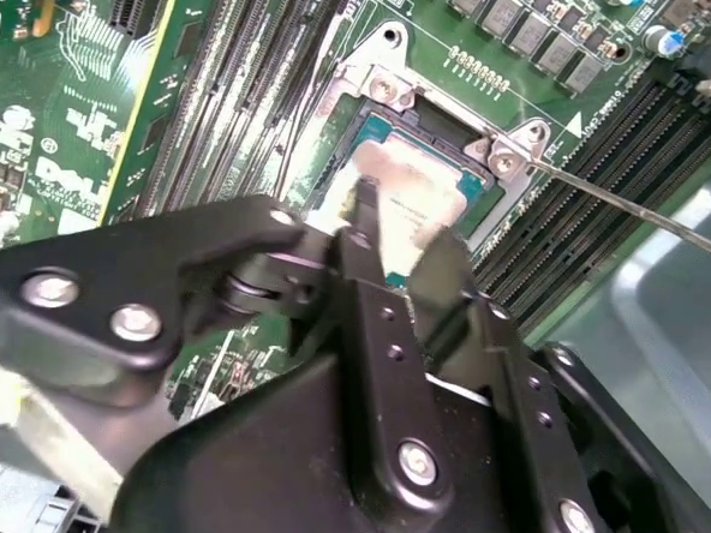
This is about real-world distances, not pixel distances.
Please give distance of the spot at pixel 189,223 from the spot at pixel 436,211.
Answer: In the real scene, the spot at pixel 189,223 and the spot at pixel 436,211 are separated by 3.7 inches, point to point.
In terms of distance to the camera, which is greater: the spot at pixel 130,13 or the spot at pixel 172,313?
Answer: Of the spot at pixel 130,13 and the spot at pixel 172,313, the more distant from the viewpoint is the spot at pixel 130,13.
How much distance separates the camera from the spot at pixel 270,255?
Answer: From the viewpoint of this photo, the spot at pixel 270,255 is 4.0 inches away.
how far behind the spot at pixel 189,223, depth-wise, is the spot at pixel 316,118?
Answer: The spot at pixel 316,118 is farther from the camera than the spot at pixel 189,223 by 2.4 inches.
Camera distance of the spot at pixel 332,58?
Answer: The scene depth at the spot at pixel 332,58 is 5.6 inches.
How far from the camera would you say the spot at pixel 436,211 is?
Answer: The depth of the spot at pixel 436,211 is 6.4 inches.
